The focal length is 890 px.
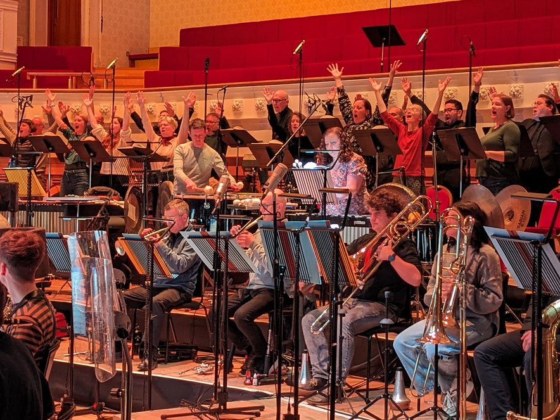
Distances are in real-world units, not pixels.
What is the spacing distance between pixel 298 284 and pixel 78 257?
3.79 feet

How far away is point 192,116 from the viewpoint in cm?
1129

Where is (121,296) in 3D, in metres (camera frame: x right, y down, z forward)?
(-0.92, 0.51, 5.21)

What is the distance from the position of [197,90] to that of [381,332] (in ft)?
21.7

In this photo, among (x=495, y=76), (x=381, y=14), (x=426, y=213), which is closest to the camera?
(x=426, y=213)

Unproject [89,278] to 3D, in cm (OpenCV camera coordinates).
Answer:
(-82, 30, 385)

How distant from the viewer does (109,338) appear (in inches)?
153

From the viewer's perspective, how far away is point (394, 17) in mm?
11566

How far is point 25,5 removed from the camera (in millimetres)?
15121

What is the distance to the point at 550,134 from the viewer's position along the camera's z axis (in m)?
6.54

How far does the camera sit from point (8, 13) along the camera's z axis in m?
13.9

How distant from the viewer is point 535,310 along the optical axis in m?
3.52

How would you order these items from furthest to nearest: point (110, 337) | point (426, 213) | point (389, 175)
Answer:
point (389, 175)
point (426, 213)
point (110, 337)

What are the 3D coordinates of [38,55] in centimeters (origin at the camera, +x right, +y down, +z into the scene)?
(-369, -236, 1365)

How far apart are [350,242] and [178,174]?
2415 millimetres

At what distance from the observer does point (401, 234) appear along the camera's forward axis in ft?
15.4

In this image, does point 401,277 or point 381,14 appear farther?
point 381,14

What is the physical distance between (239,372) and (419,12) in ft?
22.2

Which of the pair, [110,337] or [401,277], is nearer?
[110,337]

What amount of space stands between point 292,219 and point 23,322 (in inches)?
124

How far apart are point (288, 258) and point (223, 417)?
0.95m

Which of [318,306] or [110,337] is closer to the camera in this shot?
[110,337]

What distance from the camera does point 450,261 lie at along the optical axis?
4612 mm
